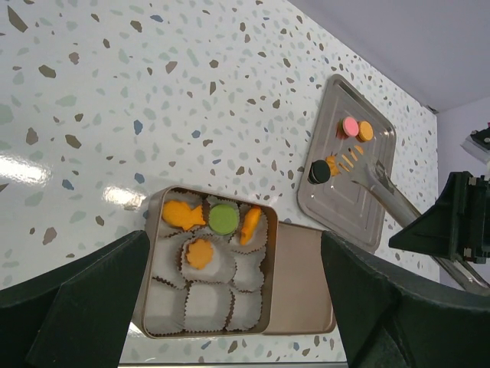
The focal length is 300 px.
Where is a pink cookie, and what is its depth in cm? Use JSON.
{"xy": [349, 123], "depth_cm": 66.5}
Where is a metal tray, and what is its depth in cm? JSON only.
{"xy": [341, 205], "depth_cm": 63.1}
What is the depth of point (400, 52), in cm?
76.1
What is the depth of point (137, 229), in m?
0.399
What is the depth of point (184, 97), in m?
0.468
